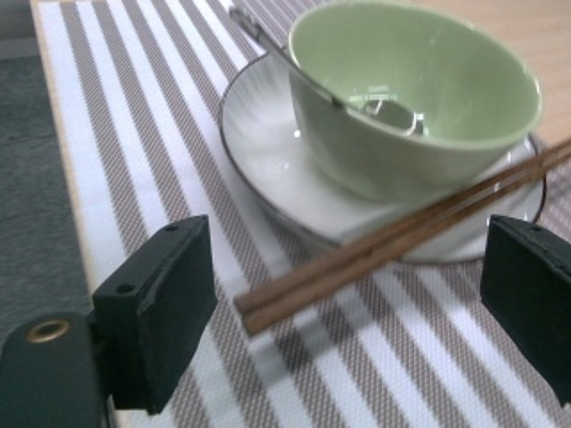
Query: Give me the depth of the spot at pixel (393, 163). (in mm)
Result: 155 millimetres
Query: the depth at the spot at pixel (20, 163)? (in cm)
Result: 104.0 centimetres
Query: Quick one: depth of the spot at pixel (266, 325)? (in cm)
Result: 12.7 centimetres
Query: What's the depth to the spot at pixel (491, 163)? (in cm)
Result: 16.0 centimetres
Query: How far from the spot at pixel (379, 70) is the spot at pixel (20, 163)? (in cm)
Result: 109.4 centimetres
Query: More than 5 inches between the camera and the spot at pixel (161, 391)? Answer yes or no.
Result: no
